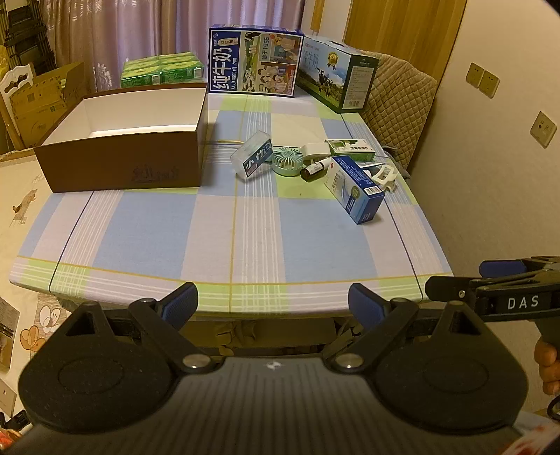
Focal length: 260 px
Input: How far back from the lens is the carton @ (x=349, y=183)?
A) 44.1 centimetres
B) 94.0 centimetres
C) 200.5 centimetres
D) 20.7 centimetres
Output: A
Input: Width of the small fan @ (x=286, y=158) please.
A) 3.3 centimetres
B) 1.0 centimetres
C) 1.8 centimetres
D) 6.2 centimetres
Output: D
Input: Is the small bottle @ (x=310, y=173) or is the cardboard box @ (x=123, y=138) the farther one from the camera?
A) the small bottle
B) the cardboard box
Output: A
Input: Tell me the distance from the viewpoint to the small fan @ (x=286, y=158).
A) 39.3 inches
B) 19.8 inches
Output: B
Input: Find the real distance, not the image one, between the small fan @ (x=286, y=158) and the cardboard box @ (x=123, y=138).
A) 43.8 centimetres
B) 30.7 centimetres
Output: B
